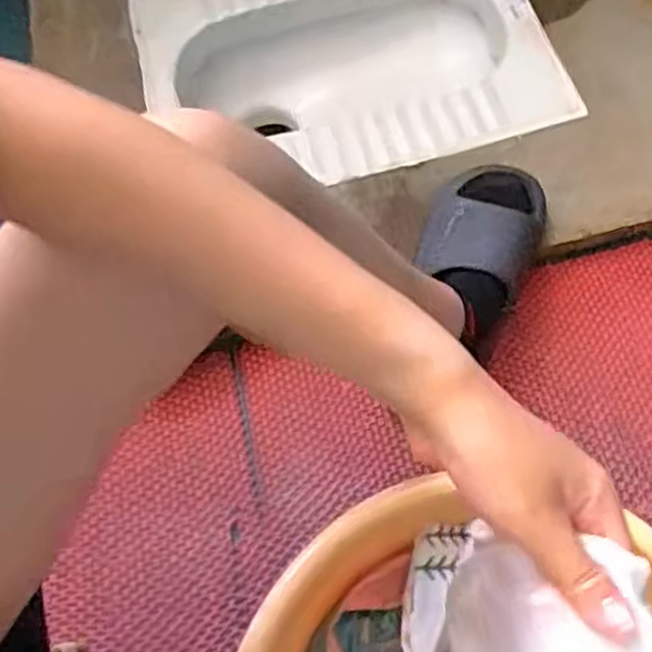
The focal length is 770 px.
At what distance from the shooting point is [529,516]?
309 mm

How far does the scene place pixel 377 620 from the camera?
0.638 m

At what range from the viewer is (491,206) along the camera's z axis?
758 mm

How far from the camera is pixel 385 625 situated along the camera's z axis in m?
0.636

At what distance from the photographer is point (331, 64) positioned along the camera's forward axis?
41.09 inches

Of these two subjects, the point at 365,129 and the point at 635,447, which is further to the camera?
the point at 365,129

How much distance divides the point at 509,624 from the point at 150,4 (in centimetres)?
91.5

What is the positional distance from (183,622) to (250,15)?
0.705 metres

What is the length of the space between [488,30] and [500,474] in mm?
843

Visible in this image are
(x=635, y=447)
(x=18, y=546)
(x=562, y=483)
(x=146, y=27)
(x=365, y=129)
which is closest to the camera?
(x=562, y=483)

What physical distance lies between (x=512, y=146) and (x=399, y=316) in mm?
573

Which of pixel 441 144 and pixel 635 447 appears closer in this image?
pixel 635 447

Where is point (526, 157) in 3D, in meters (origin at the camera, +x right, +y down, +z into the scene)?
(0.222, -0.187, 0.812)

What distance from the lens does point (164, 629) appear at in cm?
72.7

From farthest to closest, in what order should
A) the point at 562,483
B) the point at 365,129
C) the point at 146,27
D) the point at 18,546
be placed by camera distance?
1. the point at 146,27
2. the point at 365,129
3. the point at 18,546
4. the point at 562,483

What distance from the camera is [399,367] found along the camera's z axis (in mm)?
321

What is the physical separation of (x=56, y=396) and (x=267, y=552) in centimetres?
35.9

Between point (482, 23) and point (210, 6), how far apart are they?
37.1 centimetres

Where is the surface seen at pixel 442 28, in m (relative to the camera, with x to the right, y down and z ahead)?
(0.161, -0.413, 1.008)

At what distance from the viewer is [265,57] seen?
1.037 metres

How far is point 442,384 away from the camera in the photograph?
0.317m

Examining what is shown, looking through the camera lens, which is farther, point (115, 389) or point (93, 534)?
point (93, 534)

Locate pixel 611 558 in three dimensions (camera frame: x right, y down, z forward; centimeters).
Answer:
(11.6, 9.3, 31.1)
